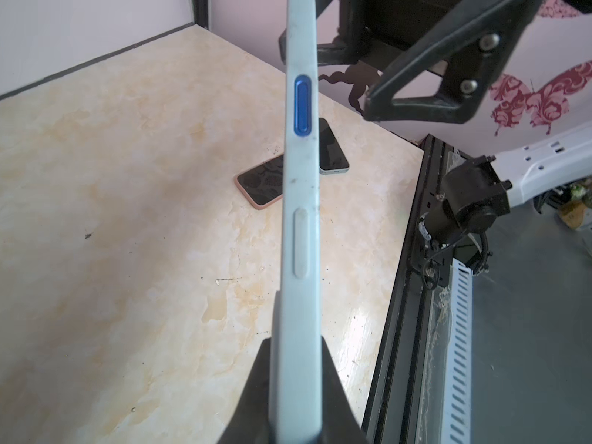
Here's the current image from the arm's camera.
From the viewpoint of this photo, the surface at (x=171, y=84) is 0.516 meters away.
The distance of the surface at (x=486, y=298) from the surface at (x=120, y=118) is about 0.707 meters.
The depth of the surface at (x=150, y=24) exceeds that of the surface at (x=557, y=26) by 0.143 meters.
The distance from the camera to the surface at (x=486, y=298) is 0.436 meters.
